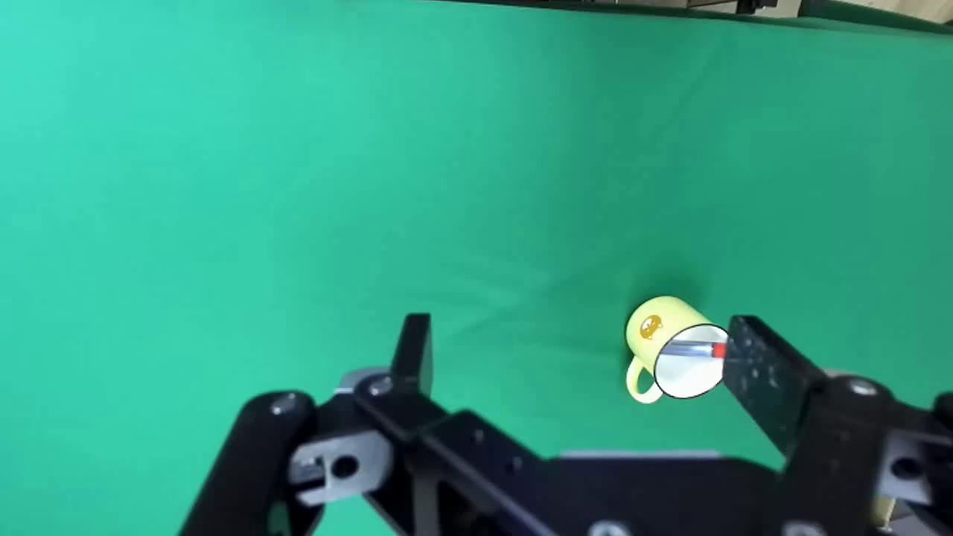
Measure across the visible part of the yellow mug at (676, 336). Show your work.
Actual size ≈ 11.5 cm
Edge pixels: (676, 298), (676, 397)
Size in pixels = 397 - 298 = 99 px
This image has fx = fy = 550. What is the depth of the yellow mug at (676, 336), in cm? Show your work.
Depth = focal length * actual size / size in pixels = 550 * 11.5 / 99 = 63.9 cm
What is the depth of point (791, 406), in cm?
12.7
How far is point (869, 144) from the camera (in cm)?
64.2
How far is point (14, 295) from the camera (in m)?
0.525
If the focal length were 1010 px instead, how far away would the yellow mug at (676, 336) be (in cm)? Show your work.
Depth = focal length * actual size / size in pixels = 1010 * 11.5 / 99 = 117.3 cm
